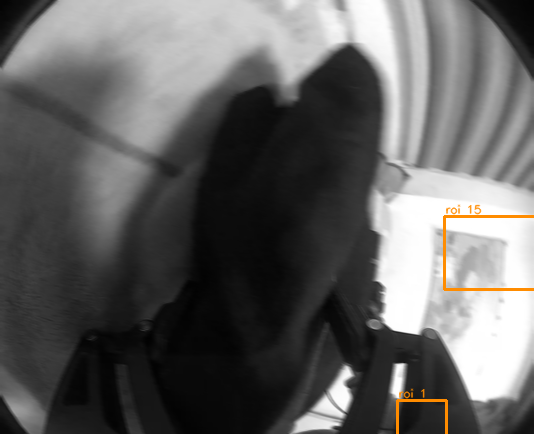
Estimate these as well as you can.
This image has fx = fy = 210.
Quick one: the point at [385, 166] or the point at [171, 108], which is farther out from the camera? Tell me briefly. It's the point at [385, 166].
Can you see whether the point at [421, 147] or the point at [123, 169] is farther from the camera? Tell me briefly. The point at [421, 147] is the farther one.
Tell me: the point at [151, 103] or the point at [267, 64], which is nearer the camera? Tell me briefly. The point at [151, 103] is closest.
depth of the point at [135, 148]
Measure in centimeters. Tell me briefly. It's about 7.9 cm away.
